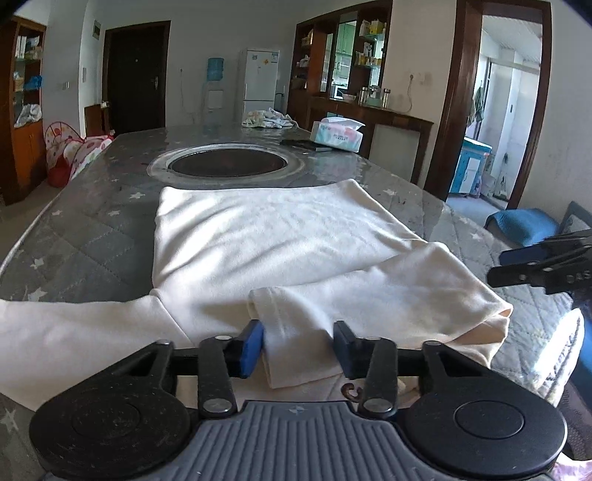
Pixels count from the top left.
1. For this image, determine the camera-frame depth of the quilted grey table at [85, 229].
Looking through the camera, the quilted grey table at [85, 229] is about 25.9 cm away.
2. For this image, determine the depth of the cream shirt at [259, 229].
Looking through the camera, the cream shirt at [259, 229] is about 27.9 cm away.
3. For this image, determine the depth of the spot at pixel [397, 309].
Looking through the camera, the spot at pixel [397, 309] is about 19.1 cm away.
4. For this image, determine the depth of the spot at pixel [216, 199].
Looking through the camera, the spot at pixel [216, 199] is about 32.6 cm away.
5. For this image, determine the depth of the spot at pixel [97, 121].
Looking through the camera, the spot at pixel [97, 121] is about 266.2 cm away.
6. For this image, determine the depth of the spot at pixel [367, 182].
Looking through the camera, the spot at pixel [367, 182] is about 47.4 cm away.
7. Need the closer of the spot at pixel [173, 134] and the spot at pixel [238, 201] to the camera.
The spot at pixel [173, 134] and the spot at pixel [238, 201] differ in depth, and the closer of them is the spot at pixel [238, 201].
